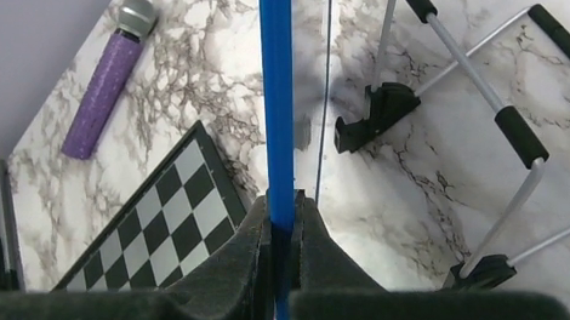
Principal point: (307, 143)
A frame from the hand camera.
### What is the 3D position of the purple tube relative to the camera, given as x, y, z in cm with axes x right, y forward, z up?
(-25.3, 65.1, 12.8)

